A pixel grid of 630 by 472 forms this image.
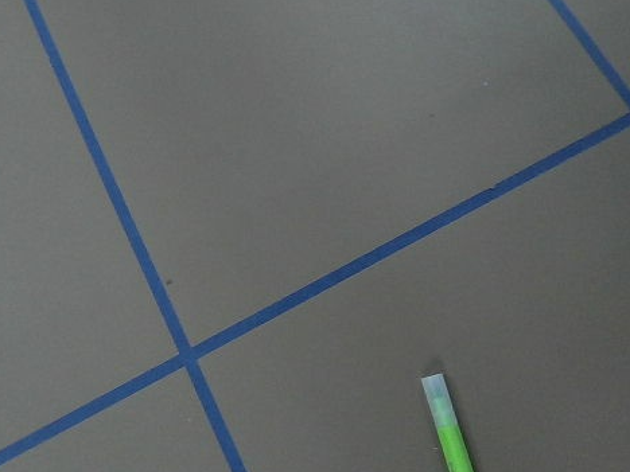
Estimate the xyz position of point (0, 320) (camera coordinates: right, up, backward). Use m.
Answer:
(-0.247, -0.067, -0.485)

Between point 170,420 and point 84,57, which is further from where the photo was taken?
point 84,57

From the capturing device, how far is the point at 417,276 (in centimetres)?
48.5

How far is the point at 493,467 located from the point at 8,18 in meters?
0.552

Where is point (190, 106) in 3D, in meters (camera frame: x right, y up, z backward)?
(-0.106, 0.110, -0.525)

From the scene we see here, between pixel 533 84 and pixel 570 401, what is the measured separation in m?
0.252

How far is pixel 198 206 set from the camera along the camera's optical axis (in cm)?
50.4

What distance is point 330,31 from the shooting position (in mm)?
539

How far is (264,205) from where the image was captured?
503 millimetres

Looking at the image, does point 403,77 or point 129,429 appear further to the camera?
point 403,77

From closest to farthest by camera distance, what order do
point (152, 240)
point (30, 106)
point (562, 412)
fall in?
point (562, 412) → point (152, 240) → point (30, 106)

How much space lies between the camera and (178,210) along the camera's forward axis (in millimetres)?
503

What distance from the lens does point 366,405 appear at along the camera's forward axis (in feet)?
1.519

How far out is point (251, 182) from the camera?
19.97 inches

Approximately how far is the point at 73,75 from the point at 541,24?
40.8 cm

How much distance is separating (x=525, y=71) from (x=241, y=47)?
242 millimetres

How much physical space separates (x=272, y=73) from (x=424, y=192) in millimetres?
165

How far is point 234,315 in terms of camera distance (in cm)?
48.1

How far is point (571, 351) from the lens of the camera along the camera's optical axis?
0.469 metres

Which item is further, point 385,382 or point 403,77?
point 403,77

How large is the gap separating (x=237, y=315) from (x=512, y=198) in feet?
0.766

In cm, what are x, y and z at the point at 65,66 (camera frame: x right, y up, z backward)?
(-22.1, 15.0, -53.8)

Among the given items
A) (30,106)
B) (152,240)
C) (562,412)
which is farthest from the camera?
(30,106)
